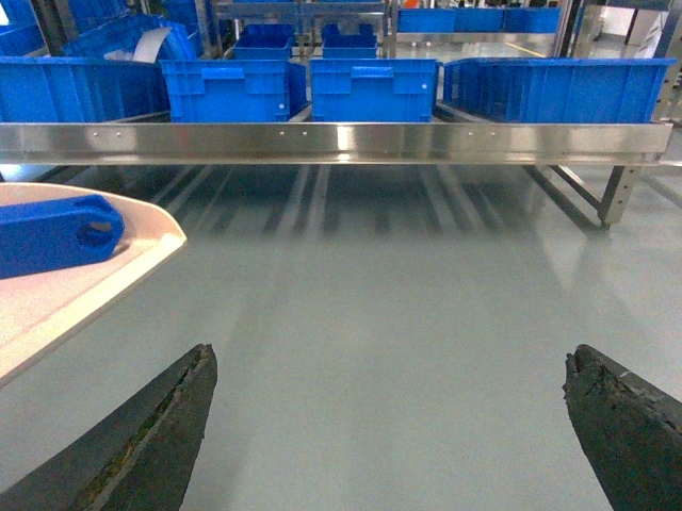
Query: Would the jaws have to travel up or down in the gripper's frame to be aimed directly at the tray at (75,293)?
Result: Down.
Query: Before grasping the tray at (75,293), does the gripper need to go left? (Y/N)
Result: Y.
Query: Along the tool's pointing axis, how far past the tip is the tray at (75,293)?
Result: 15.2 cm.
